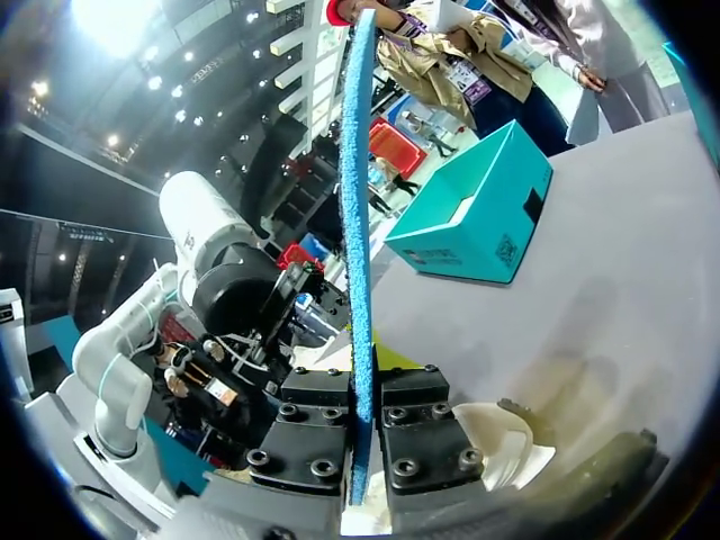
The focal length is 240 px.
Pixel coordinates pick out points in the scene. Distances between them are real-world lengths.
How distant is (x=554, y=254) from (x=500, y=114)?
0.715 metres

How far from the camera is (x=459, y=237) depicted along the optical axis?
33.5cm

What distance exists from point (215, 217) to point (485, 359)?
392mm

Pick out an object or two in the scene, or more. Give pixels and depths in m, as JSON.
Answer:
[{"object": "black insole", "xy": [359, 169], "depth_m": 0.067}]

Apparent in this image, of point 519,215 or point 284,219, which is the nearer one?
point 519,215

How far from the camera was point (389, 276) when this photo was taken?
34.81 inches

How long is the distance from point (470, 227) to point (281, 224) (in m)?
7.380

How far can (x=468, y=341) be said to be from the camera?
1.097 feet

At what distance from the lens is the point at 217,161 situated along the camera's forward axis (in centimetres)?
558.7

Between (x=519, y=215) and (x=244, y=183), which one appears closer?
(x=519, y=215)

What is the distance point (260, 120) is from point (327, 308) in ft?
24.958

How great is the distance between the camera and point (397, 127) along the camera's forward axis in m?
6.886

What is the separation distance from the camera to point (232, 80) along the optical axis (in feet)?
12.869

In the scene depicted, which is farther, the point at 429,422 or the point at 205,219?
the point at 205,219

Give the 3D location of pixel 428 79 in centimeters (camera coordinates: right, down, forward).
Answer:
(24.7, -70.5, 71.7)

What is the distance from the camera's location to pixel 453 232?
0.334 metres

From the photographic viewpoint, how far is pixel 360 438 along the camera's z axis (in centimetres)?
7.4

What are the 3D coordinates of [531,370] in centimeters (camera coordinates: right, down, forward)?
(19.3, 12.9, 20.4)
